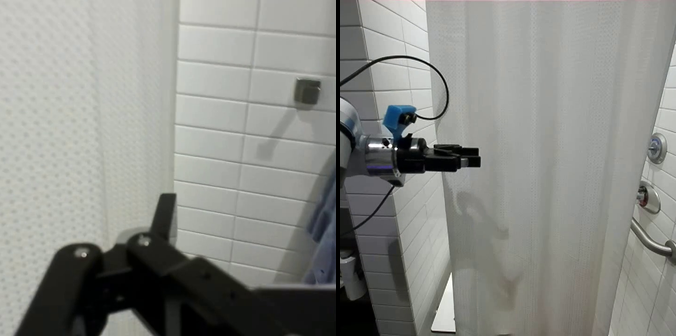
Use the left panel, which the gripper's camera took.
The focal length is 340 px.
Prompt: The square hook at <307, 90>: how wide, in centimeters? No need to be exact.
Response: 6

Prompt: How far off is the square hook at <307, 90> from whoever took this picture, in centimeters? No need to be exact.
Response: 83

